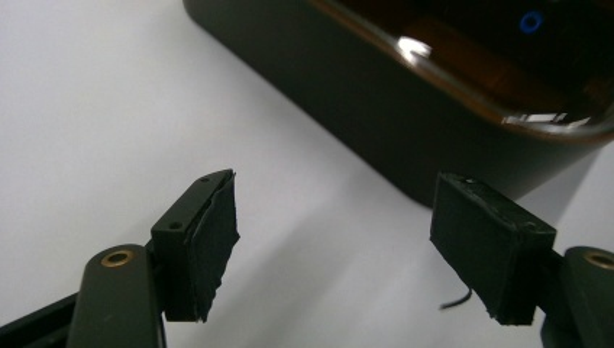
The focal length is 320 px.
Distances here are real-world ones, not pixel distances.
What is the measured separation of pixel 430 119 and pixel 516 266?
0.200 feet

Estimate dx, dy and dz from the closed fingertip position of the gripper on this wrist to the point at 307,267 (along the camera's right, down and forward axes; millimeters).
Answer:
(-9, 32, 19)

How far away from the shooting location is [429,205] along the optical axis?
144 millimetres

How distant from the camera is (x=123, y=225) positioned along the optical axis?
136 mm

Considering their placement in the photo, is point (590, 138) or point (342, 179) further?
point (342, 179)

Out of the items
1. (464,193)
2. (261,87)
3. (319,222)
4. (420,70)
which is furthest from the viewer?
(261,87)

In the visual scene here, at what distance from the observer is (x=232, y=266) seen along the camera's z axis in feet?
0.430

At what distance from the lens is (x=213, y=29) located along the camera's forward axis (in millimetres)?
191

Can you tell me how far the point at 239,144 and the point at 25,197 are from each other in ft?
0.319

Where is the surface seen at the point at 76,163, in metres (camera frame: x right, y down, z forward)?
(-0.111, -0.005, 0.149)

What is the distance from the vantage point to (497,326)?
127 mm

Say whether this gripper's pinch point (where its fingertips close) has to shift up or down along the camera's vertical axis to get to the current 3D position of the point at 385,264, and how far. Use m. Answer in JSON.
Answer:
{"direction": "down", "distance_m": 0.032}

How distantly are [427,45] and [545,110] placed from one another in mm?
80

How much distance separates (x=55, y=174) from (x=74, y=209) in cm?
2.2

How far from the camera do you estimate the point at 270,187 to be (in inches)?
5.90

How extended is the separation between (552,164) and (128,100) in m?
0.195

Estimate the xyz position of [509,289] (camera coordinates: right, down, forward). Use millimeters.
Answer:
(43, 24, 66)

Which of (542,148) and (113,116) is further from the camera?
(113,116)

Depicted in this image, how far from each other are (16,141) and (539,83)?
11.53 inches

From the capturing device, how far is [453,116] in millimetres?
104

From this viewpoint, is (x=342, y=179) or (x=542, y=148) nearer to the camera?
(x=542, y=148)

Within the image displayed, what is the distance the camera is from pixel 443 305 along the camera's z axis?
0.129 meters

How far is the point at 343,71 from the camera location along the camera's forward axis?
0.129m

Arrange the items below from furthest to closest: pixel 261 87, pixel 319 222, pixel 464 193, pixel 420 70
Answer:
pixel 261 87 → pixel 319 222 → pixel 420 70 → pixel 464 193

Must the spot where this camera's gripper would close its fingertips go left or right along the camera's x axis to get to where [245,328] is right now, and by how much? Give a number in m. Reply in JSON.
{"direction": "left", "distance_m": 0.033}

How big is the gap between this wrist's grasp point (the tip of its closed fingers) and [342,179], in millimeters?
42

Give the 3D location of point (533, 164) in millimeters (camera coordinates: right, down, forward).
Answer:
(76, -3, 104)
